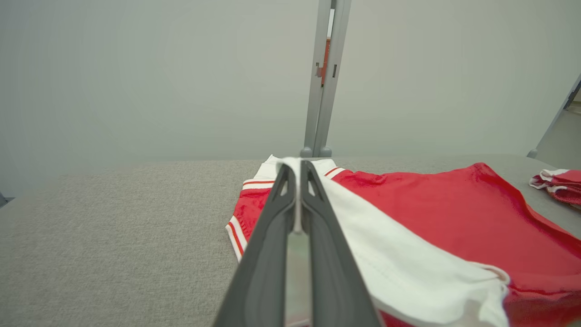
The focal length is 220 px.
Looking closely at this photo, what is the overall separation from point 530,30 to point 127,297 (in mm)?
1130

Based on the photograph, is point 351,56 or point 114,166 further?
point 351,56

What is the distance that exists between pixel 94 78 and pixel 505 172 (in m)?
0.963

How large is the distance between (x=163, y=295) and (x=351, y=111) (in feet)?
2.115

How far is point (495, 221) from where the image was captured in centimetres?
27.5

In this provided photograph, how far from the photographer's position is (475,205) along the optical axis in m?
0.304

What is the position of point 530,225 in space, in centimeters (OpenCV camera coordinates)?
(31.5, 9.1, 27.3)

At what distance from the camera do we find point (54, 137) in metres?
0.590

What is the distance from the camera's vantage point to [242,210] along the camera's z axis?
0.249 meters

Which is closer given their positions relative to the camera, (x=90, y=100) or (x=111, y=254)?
(x=111, y=254)

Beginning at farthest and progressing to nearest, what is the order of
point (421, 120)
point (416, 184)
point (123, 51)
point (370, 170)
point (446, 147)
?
point (446, 147) > point (421, 120) > point (123, 51) > point (370, 170) > point (416, 184)

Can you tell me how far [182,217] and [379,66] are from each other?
0.632 meters

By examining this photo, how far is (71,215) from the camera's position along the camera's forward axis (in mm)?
253

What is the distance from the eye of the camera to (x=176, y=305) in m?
0.176

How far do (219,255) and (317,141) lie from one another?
55.5 centimetres

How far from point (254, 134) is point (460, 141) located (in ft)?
2.501

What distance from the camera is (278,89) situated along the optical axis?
0.624 m

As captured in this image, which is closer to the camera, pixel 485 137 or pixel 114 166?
pixel 114 166

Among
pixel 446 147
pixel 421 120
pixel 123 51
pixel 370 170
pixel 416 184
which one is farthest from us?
pixel 446 147

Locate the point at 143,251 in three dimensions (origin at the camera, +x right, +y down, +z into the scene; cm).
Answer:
(-14.7, 9.5, 21.6)

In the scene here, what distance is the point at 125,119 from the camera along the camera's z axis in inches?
23.59

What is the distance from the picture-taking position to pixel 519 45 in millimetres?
664

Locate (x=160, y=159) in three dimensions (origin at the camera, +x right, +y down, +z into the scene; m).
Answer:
(-0.398, 0.010, 0.671)
